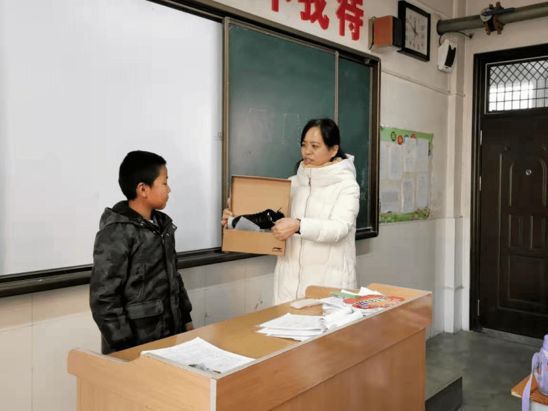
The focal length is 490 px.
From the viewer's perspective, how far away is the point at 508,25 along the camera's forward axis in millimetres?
4248

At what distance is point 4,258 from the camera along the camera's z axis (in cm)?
180

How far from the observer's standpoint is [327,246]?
2.34m

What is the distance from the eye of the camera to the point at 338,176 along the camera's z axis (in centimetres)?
230

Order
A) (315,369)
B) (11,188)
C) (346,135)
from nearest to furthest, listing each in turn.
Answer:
(315,369) → (11,188) → (346,135)

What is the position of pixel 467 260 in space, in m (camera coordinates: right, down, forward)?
(1.83, 0.52, 4.62)

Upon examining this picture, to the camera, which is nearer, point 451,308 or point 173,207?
point 173,207

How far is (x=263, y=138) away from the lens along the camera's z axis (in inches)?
105

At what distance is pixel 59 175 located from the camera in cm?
191

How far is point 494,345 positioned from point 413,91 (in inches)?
90.3

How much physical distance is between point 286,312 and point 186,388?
2.72 feet

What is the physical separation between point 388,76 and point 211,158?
1.85 meters

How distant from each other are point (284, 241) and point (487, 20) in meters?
2.92

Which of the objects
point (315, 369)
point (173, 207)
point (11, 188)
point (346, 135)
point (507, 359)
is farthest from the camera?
point (507, 359)

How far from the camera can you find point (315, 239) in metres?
2.18

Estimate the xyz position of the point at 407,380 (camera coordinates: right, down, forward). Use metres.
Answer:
(0.52, 0.68, 1.93)

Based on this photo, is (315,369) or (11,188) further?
(11,188)

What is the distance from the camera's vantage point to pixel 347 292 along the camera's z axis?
6.86 ft

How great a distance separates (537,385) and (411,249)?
2460 millimetres

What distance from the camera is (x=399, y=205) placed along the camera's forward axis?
12.8 feet

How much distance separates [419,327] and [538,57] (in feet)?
10.7

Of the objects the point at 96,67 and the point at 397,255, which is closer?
the point at 96,67

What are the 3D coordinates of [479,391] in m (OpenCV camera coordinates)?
(1.39, 1.26, 3.34)
